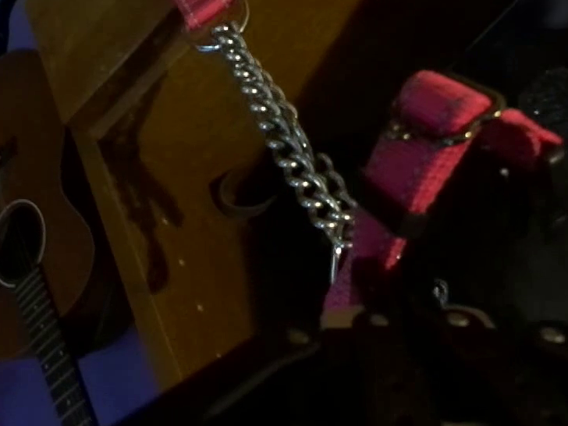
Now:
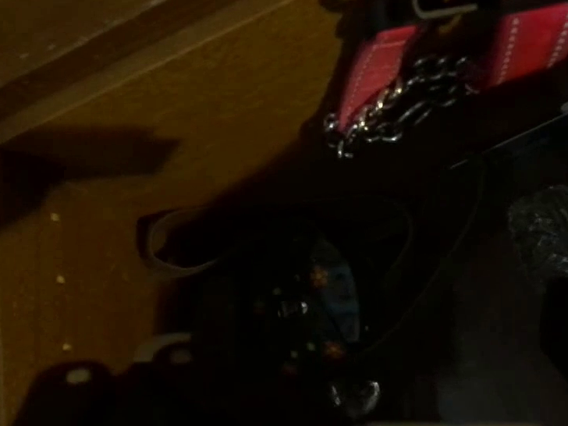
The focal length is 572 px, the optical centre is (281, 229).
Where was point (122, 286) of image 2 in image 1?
[211, 229]
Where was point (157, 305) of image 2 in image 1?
[241, 242]
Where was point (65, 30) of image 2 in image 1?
[124, 40]
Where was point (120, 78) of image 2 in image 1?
[169, 61]
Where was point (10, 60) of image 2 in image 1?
[94, 74]
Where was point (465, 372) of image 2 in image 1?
[526, 258]
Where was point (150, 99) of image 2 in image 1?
[193, 72]
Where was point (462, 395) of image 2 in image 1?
[529, 278]
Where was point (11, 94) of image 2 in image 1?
[100, 98]
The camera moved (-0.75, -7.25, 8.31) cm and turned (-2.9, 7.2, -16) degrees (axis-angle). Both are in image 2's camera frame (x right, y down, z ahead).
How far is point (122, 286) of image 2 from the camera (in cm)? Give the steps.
Same point in image 1: (211, 229)
Lens distortion: small
With the camera's turn undone = (211, 229) rotated by (2.9, -7.2, 16) degrees = (144, 170)
Disparity in y = 170 - 286 = -116 px
Pixels from centre = 170 - 229 = -59 px
Depth = (focal length * move down - pixels from centre * move ahead) / disparity = (572 * (-7.25) - (-59) * 8.31) / (-116) = (-4147 - (-490.29)) / (-116) = -3656.71 / (-116) = 31.5 cm
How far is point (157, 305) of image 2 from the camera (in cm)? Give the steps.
Same point in image 1: (241, 242)
Lens distortion: small
With the camera's turn undone = (241, 242) rotated by (2.9, -7.2, 16) degrees = (171, 192)
Disparity in y = 192 - 305 = -113 px
Pixels from centre = 192 - 229 = -37 px
Depth = (focal length * move down - pixels from centre * move ahead) / disparity = (572 * (-7.25) - (-37) * 8.31) / (-113) = (-4147 - (-307.47)) / (-113) = -3839.53 / (-113) = 34.0 cm
